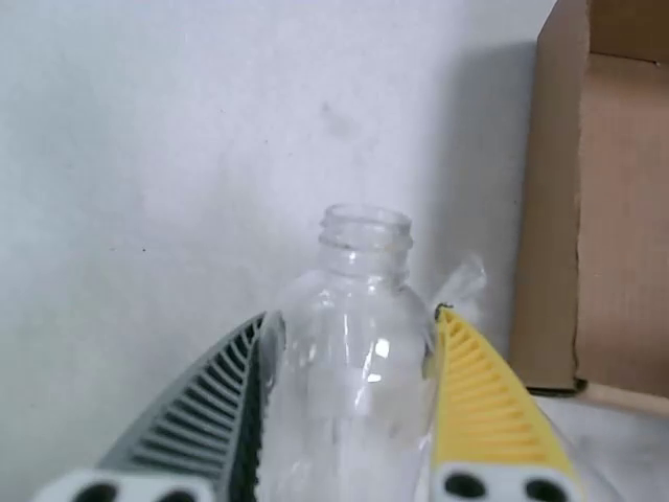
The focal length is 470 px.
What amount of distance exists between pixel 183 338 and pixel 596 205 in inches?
7.26

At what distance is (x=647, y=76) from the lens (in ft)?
0.74

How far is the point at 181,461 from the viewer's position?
0.267 feet

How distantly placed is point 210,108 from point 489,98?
0.14m

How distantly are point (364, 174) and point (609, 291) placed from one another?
0.12 m

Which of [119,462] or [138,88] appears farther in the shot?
[138,88]

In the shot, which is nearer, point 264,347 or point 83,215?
point 264,347

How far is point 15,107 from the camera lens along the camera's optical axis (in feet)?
0.77

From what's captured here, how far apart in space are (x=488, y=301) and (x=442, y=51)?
0.13m

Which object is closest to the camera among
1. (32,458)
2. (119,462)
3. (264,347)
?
(119,462)

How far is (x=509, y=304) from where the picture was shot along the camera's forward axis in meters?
0.20

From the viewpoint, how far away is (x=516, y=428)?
8.9 centimetres

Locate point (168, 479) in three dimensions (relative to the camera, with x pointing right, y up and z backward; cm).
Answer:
(-2.6, -3.6, -7.4)

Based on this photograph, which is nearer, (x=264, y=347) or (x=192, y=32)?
(x=264, y=347)

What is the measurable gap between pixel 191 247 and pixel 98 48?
0.411 ft

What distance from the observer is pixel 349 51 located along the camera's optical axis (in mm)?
242

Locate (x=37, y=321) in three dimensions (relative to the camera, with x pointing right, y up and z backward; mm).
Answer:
(-126, -30, -199)

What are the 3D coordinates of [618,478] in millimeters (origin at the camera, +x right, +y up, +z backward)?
(106, -85, -176)

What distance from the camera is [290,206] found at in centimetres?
21.5

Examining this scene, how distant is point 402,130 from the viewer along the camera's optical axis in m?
0.23

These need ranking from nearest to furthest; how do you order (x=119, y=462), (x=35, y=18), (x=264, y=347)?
(x=119, y=462) → (x=264, y=347) → (x=35, y=18)

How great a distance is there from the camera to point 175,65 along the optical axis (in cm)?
24.2

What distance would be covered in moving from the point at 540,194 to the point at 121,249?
179mm
